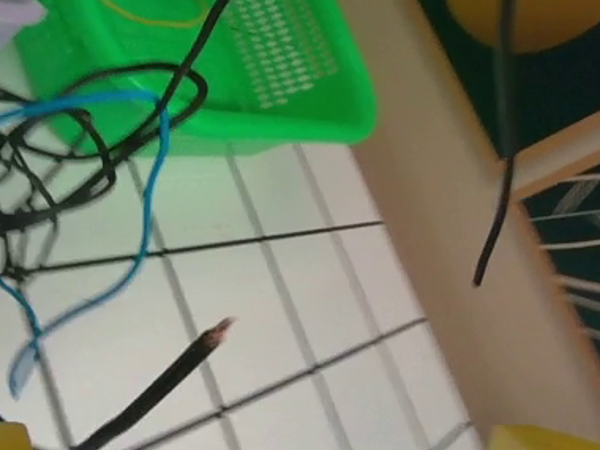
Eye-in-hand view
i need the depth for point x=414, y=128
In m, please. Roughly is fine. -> 0.66
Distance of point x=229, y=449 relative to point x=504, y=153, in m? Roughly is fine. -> 0.40
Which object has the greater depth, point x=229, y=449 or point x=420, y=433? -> point x=420, y=433
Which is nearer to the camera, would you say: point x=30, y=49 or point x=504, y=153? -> point x=30, y=49
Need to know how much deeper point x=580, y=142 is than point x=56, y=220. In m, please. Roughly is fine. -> 0.25
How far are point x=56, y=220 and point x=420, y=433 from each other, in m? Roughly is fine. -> 0.34
